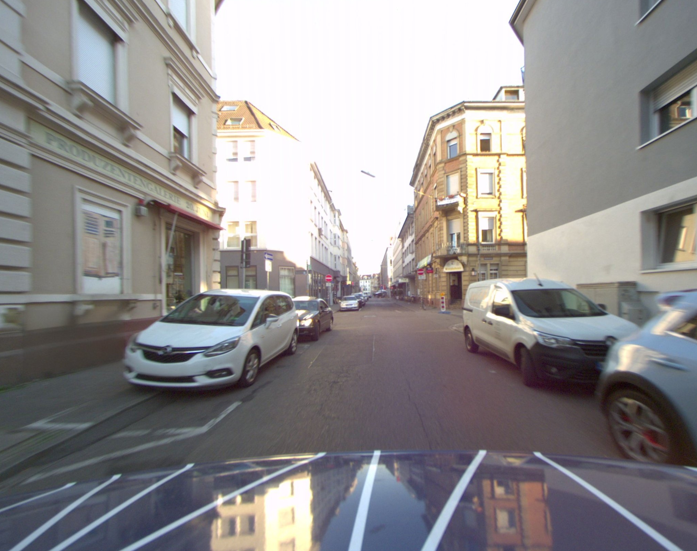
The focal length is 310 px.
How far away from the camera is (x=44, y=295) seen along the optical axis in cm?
617

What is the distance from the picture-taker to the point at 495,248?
24308mm

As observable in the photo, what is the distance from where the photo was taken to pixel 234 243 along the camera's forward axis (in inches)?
1054

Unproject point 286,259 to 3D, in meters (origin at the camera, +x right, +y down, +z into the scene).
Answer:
(-5.04, -1.26, 27.01)

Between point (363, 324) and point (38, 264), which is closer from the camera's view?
point (38, 264)

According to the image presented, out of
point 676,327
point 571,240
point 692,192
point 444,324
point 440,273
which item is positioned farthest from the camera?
point 440,273

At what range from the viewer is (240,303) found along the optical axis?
6440 mm

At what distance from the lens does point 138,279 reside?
8.42 m

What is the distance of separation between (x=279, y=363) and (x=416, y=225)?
3696cm

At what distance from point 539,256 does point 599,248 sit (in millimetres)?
2882

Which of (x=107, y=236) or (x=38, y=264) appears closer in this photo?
(x=38, y=264)

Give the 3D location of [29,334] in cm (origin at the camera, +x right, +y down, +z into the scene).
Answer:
(-533, 102, 577)

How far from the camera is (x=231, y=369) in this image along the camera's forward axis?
16.0 ft

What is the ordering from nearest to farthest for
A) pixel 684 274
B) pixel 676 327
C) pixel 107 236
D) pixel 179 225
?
1. pixel 676 327
2. pixel 684 274
3. pixel 107 236
4. pixel 179 225

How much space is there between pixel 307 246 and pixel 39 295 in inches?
919

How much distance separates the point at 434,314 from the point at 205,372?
1947 centimetres

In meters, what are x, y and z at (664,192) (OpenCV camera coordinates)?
(6.31, -1.66, 5.73)

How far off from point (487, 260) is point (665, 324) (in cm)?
2383

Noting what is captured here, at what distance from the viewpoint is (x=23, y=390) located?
5.40 metres

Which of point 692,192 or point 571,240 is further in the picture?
point 571,240

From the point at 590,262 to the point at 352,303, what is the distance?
21060mm

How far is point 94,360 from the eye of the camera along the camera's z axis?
6548mm

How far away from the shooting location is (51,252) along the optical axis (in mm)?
6367
